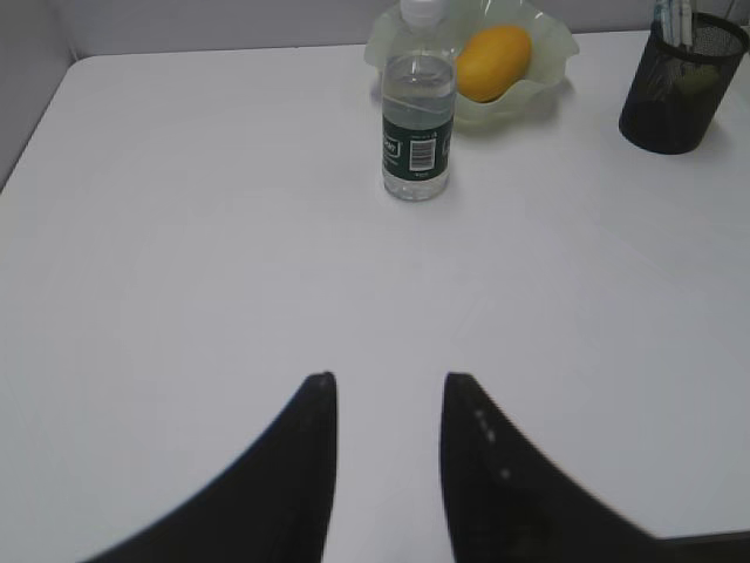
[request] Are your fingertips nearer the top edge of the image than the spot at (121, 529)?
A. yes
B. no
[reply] A. yes
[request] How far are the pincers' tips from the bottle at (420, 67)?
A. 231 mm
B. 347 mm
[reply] B. 347 mm
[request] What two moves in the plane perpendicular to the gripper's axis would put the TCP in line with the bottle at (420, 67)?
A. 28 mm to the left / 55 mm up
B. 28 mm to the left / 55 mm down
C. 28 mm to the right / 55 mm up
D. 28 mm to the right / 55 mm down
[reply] C. 28 mm to the right / 55 mm up
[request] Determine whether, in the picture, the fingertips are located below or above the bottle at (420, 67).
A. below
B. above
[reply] A. below
